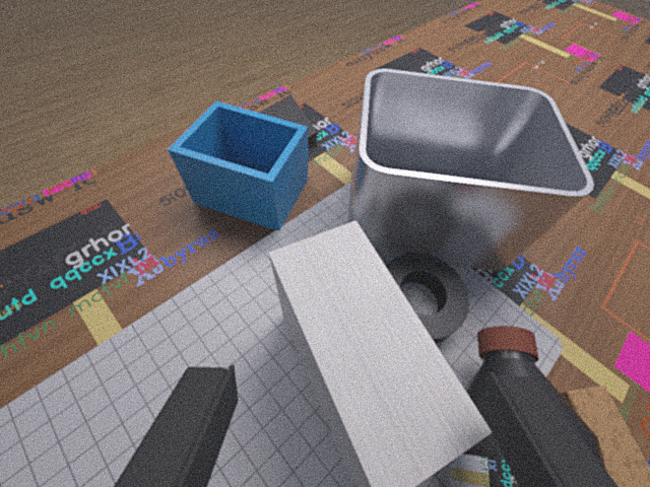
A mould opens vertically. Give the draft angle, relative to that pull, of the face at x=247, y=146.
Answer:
0°.
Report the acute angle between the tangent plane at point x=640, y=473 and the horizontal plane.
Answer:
0°.
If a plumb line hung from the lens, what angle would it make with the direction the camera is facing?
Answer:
33°.
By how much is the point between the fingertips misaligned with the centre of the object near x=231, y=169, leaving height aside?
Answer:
184 mm.
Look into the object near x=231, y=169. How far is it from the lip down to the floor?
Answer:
50 mm.
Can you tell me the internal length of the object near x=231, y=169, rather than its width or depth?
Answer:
67 mm.
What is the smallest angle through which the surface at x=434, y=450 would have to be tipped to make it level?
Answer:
0°.
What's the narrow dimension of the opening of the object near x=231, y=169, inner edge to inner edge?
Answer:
51 mm.
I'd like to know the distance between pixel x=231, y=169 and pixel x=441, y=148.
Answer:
182 mm.
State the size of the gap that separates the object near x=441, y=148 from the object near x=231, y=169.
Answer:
39 mm.
